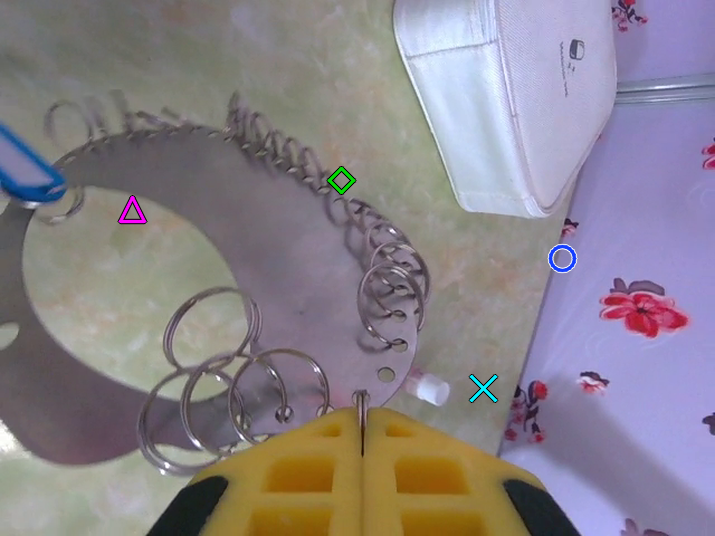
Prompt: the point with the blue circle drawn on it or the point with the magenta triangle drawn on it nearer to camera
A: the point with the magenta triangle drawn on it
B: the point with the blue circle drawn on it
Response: A

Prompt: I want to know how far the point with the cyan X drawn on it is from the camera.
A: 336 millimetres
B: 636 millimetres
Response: B

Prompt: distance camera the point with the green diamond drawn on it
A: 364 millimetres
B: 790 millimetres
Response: A

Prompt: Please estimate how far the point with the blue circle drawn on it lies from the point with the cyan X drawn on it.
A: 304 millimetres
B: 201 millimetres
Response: A

